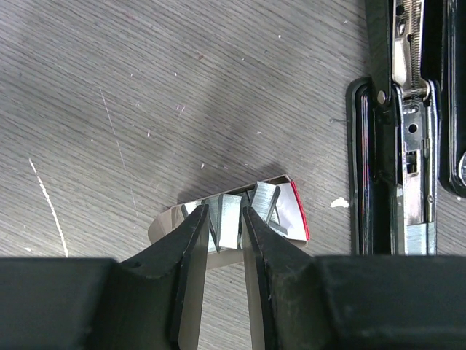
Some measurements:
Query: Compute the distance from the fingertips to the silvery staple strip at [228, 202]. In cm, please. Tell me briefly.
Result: I estimate 1.2 centimetres.
